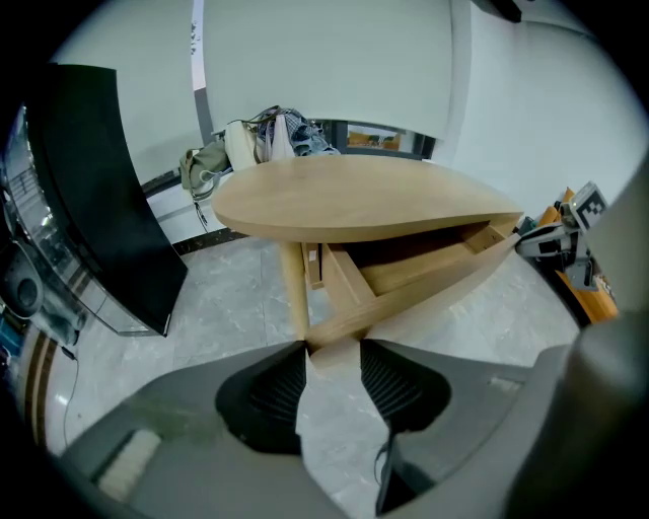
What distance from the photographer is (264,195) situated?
169 mm

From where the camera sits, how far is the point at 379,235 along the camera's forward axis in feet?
0.404

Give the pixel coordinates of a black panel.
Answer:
[102, 193]

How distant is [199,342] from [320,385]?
1.515ft

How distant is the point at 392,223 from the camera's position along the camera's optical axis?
120 mm

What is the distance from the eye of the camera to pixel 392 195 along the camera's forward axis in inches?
6.70

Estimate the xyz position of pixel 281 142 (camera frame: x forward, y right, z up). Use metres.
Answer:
(0.548, -0.199, 0.515)

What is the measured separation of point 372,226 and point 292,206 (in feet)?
0.258

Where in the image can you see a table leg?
(294, 290)

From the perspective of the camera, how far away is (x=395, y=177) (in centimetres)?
24.5

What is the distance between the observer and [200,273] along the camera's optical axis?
2.185 feet

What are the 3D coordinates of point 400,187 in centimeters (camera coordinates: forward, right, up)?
(20.0, 10.7, 11.0)

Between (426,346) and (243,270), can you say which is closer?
(426,346)

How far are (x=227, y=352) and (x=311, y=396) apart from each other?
311 millimetres

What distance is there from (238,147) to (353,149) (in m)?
0.775

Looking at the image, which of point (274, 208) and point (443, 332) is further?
point (443, 332)

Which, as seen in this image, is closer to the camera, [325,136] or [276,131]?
[276,131]

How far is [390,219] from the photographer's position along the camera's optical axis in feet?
0.410

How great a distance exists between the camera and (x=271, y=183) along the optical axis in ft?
0.670
